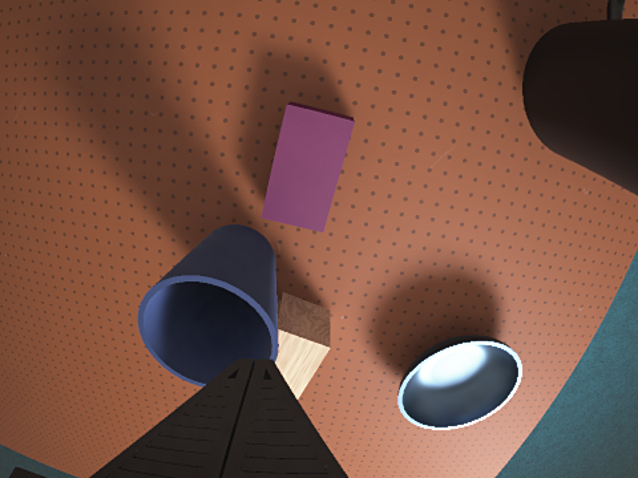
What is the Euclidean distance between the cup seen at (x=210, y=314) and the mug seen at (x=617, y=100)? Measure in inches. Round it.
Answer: ~9 in
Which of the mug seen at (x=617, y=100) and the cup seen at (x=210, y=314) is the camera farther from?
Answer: the cup
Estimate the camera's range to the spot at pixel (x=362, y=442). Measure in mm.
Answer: ~319 mm
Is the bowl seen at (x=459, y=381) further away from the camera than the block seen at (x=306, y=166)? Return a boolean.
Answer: true
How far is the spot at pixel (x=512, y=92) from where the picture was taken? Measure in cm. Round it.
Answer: ~19 cm
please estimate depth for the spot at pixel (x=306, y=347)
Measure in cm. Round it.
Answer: ~22 cm
